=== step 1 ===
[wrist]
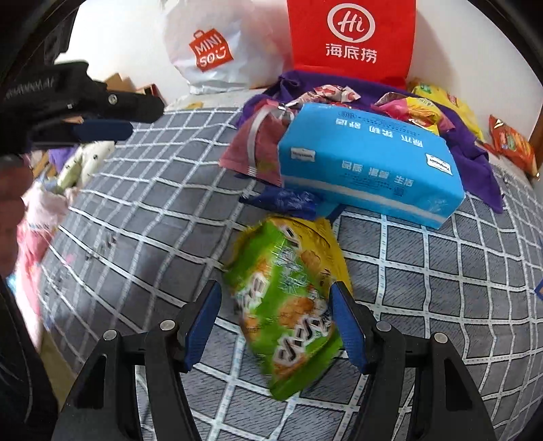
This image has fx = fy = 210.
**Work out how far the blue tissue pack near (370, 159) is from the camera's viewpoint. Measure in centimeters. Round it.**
13

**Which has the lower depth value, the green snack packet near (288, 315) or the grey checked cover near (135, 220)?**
green snack packet

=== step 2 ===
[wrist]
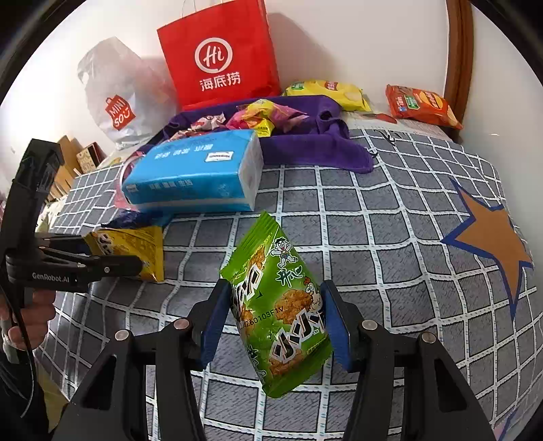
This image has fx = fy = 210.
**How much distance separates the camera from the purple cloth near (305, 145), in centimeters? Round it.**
23

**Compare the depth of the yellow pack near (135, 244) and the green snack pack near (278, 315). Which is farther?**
yellow pack

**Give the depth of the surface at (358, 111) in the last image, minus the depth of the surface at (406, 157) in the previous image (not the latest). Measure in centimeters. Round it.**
24

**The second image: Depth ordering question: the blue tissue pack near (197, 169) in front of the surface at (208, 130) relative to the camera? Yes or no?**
Yes

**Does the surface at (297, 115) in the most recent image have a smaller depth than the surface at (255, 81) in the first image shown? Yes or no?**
Yes

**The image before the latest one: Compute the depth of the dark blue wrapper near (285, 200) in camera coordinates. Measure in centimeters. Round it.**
14

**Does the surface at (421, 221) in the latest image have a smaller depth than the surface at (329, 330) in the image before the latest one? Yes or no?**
No

